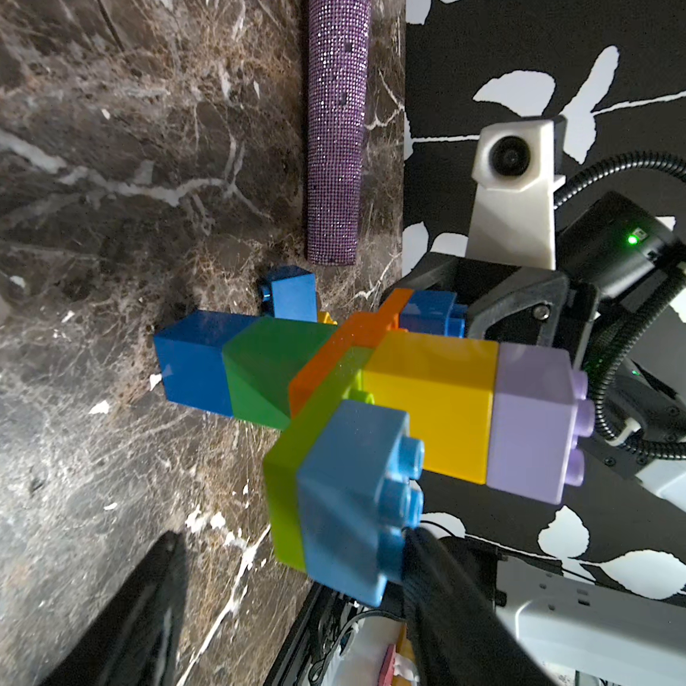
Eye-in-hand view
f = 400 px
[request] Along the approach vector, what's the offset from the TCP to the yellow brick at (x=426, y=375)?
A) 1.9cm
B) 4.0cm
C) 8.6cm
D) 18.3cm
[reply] B
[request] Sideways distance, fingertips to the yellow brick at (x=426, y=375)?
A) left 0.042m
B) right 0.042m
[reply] B
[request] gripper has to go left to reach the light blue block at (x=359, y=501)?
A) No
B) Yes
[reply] A
